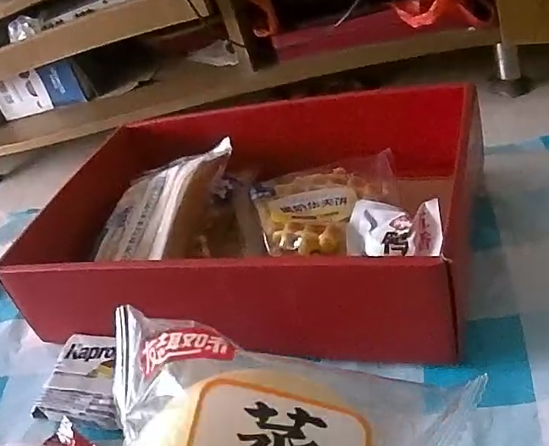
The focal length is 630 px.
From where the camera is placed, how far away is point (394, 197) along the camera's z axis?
16.13 inches

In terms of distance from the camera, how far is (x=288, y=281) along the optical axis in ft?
0.99

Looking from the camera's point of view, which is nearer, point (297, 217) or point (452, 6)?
point (297, 217)

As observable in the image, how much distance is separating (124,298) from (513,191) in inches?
10.13

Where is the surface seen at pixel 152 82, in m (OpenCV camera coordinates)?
(-0.218, -0.264, 1.138)

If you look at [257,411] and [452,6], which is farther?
[452,6]

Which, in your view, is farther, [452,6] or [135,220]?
[452,6]

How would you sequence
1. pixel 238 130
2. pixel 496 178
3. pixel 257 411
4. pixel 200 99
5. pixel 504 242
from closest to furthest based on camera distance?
1. pixel 257 411
2. pixel 504 242
3. pixel 496 178
4. pixel 238 130
5. pixel 200 99

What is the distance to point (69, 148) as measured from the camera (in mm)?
1321

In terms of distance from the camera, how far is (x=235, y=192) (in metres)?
0.44

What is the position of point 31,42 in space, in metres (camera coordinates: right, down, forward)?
(-0.407, -0.326, 1.011)

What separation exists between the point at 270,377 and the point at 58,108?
1200 millimetres

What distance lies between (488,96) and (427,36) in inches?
6.51

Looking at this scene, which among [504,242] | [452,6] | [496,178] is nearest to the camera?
[504,242]

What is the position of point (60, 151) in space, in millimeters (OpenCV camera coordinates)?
(-461, -168, 1330)

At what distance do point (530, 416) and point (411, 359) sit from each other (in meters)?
0.07

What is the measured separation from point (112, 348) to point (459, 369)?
0.20 metres

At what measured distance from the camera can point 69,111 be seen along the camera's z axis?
116.8cm

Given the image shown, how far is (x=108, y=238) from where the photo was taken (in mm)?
434

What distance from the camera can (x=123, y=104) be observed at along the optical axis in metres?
1.10

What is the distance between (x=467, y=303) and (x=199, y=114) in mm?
254

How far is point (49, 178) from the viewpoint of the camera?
49.46 inches

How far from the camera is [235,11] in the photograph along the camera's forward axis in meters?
0.94
